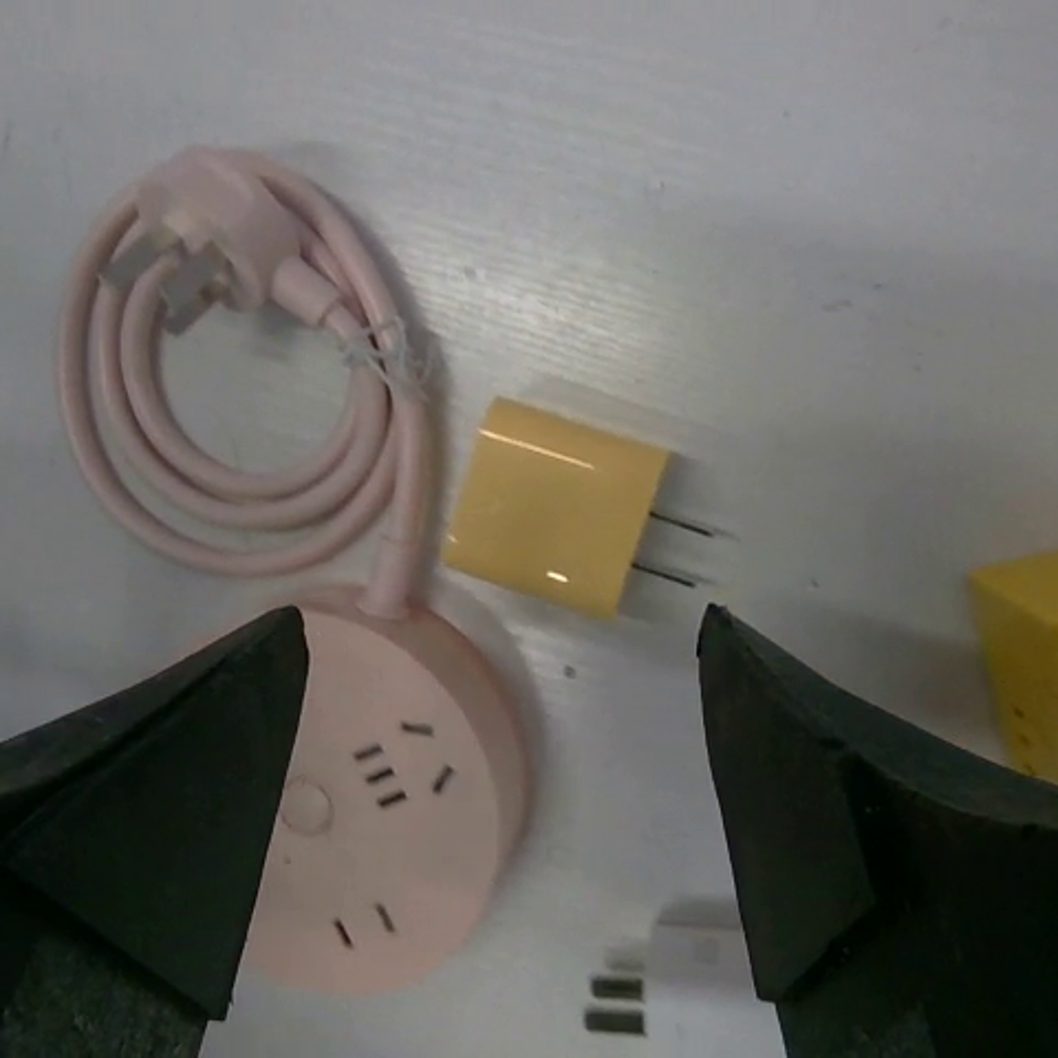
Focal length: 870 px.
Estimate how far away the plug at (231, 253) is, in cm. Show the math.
True size ≈ 3.9 cm
Opposite edges: (168, 331), (276, 198)
Size in pixels = √((276 − 168)² + (331 − 198)²) = 171 px
Depth = focal length × true size / size in pixels = 870 × 3.9 / 171 = 19.8 cm
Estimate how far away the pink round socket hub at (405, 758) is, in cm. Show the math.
True size ≈ 9.6 cm
Opposite edges: (368, 991), (430, 611)
Size in pixels = √((430 − 368)² + (991 − 611)²) = 385 px
Depth = focal length × true size / size in pixels = 870 × 9.6 / 385 = 21.7 cm
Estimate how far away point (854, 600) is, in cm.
20.8
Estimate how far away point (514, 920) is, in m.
0.235
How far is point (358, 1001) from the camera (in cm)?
24.8
